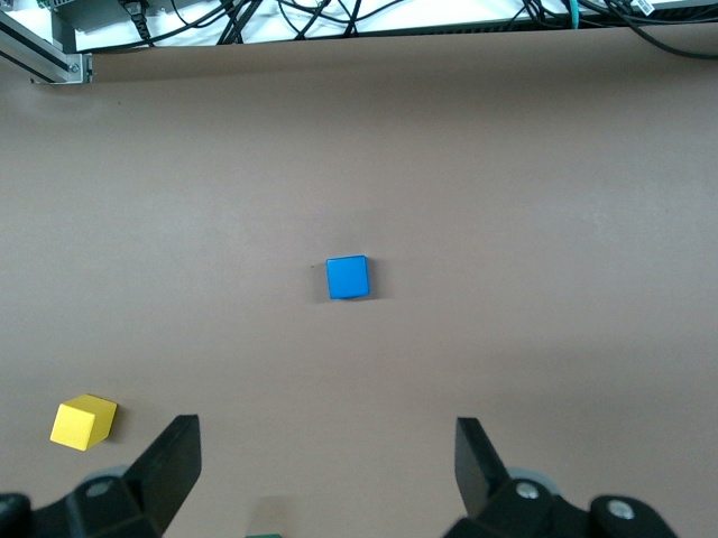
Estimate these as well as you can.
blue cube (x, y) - (348, 277)
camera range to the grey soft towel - Grey soft towel not found
